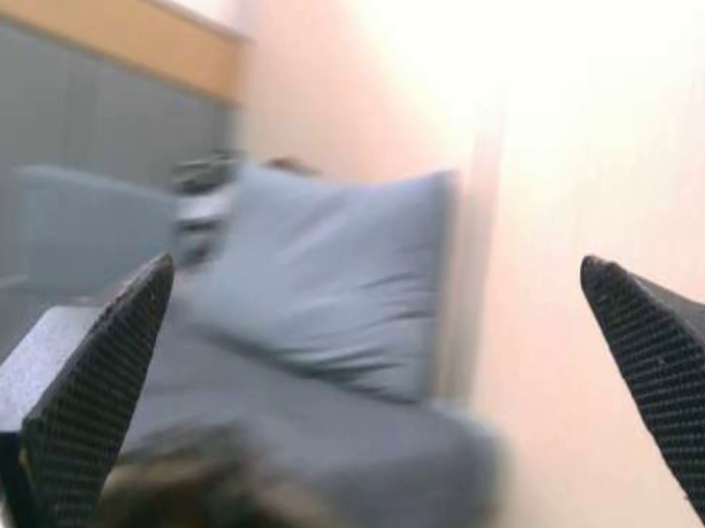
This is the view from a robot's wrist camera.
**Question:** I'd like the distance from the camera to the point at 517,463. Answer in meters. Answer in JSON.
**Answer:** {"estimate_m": 0.994}

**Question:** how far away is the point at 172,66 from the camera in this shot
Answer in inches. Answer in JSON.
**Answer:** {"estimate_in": 73.3}

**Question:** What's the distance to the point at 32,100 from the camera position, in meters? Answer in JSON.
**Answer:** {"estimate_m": 1.587}

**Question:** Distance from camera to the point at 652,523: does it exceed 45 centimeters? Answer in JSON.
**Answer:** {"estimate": true}

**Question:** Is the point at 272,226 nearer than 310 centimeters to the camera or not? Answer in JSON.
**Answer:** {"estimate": true}

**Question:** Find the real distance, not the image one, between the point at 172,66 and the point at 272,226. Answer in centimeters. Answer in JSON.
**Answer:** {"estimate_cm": 96.4}

